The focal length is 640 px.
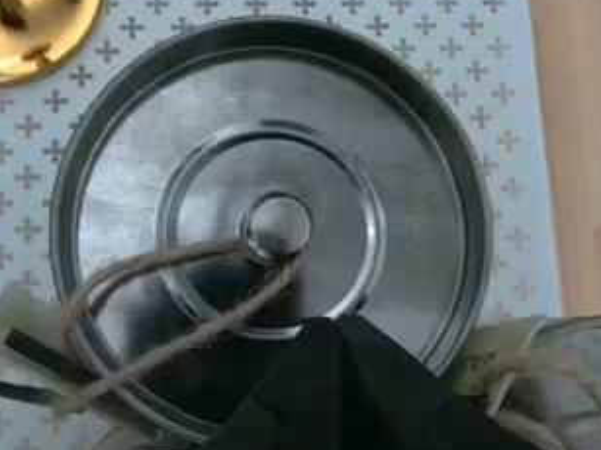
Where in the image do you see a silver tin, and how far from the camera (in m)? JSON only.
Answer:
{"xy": [271, 231], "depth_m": 0.125}

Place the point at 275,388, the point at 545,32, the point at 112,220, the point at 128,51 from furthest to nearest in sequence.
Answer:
the point at 545,32
the point at 128,51
the point at 112,220
the point at 275,388

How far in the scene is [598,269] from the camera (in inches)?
14.05

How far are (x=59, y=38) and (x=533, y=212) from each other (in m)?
0.159

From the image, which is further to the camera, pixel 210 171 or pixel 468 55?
pixel 468 55

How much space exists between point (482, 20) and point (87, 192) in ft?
0.493

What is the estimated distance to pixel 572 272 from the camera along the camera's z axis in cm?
35.4

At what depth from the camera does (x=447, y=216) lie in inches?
5.20

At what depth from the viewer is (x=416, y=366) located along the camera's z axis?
84 millimetres

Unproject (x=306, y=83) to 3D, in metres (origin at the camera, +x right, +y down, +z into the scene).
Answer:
(0.001, -0.030, 0.136)

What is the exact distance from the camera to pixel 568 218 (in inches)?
14.12

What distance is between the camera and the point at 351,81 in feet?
0.448

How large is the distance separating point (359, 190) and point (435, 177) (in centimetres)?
1.7

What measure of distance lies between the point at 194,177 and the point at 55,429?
98 mm

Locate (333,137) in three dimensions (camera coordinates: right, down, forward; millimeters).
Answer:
(7, -18, 134)

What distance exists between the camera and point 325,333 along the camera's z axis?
0.097 meters

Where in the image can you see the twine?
[235, 315]

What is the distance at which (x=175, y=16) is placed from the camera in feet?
0.670
